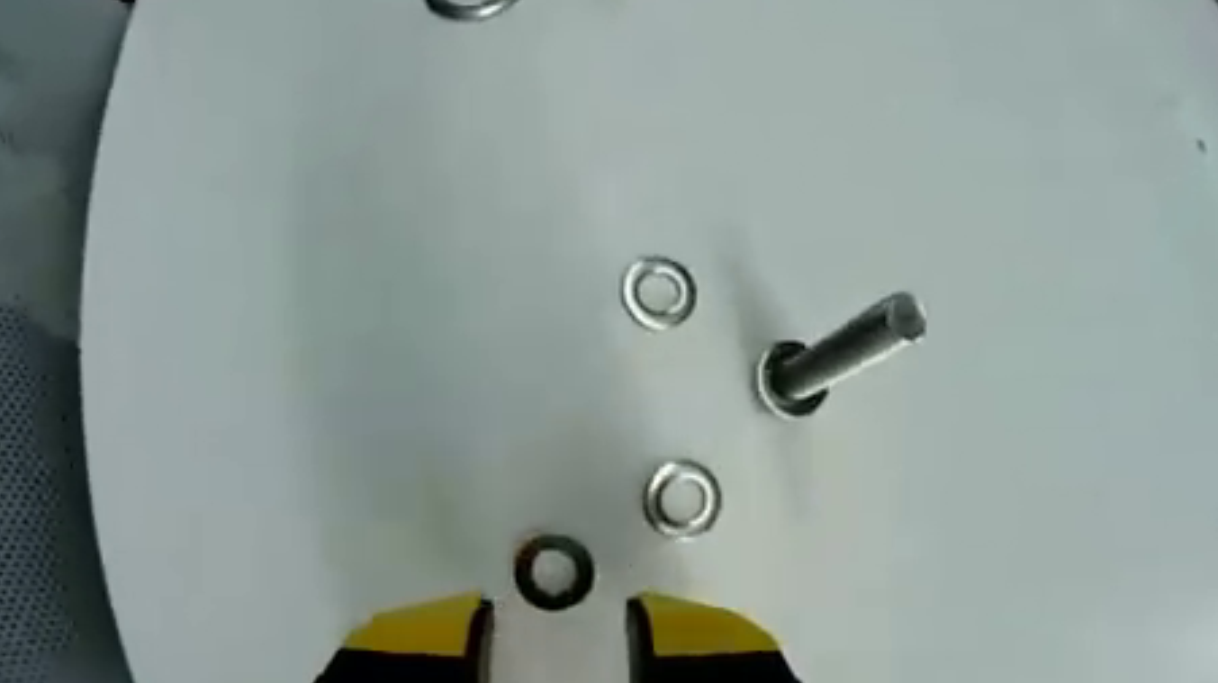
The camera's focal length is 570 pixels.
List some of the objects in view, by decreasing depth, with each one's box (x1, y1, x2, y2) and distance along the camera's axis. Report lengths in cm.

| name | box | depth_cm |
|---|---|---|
| silver metal washer | [621, 256, 697, 332] | 14.7 |
| silver metal washer | [643, 459, 721, 540] | 13.5 |
| silver metal bolt | [756, 292, 926, 416] | 12.3 |

